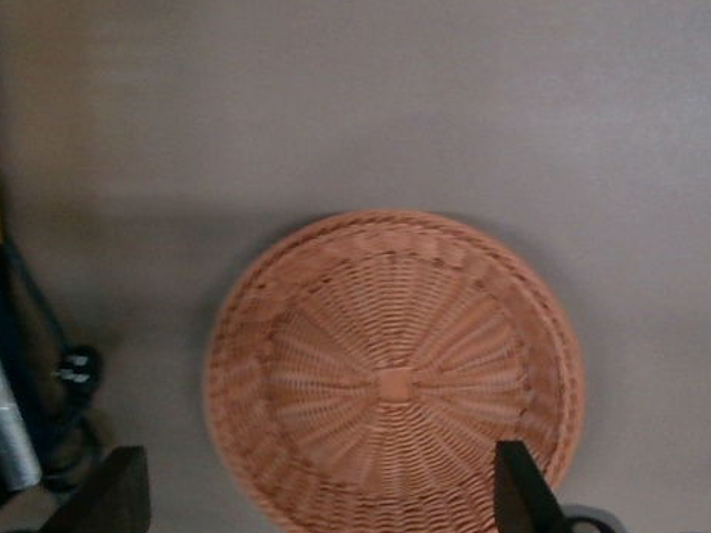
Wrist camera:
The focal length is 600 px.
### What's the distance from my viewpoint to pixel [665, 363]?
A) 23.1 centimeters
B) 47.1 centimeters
B

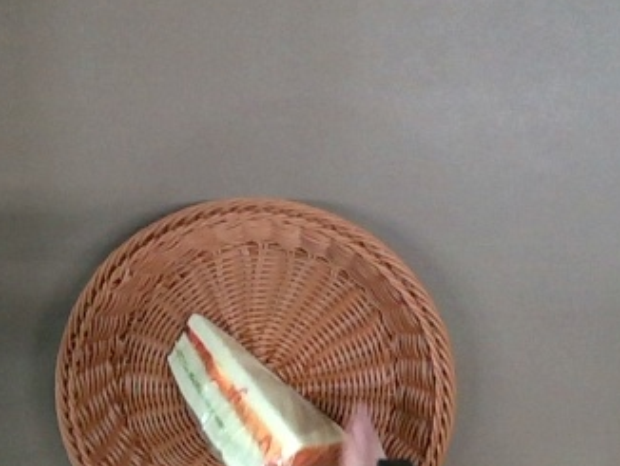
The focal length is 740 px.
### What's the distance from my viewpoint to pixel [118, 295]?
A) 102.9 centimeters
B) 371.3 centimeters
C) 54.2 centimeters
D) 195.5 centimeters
C

